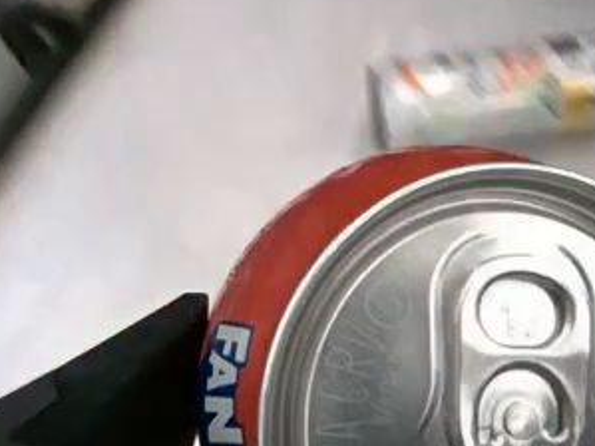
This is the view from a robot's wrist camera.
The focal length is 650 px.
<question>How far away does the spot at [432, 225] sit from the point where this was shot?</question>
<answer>7.5 centimetres</answer>
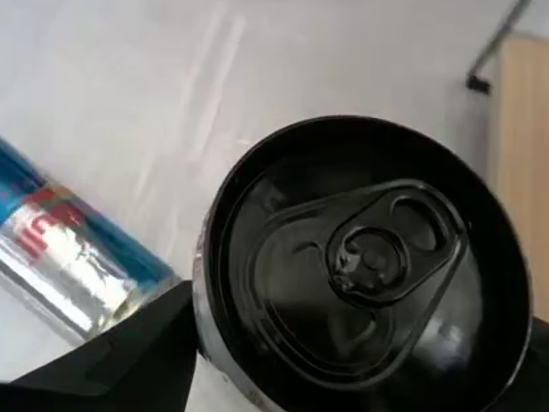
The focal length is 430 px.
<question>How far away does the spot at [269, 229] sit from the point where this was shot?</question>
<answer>7.3 centimetres</answer>
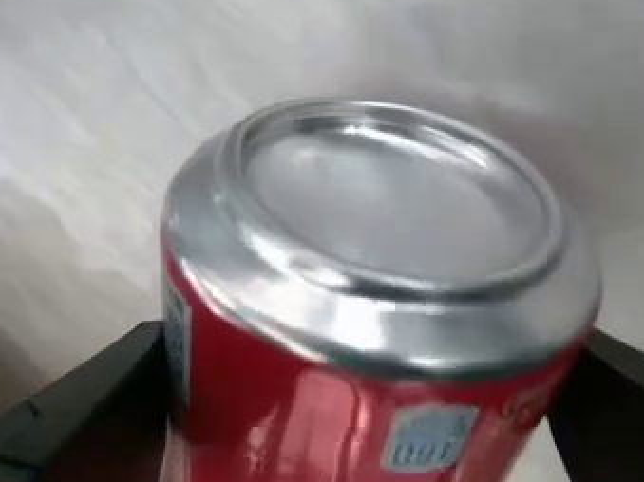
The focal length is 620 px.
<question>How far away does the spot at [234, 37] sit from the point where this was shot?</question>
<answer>14.3 centimetres</answer>
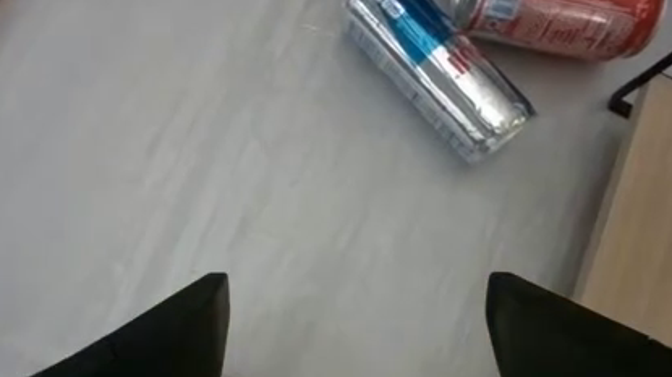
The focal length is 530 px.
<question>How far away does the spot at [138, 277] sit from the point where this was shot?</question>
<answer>30.1 centimetres</answer>
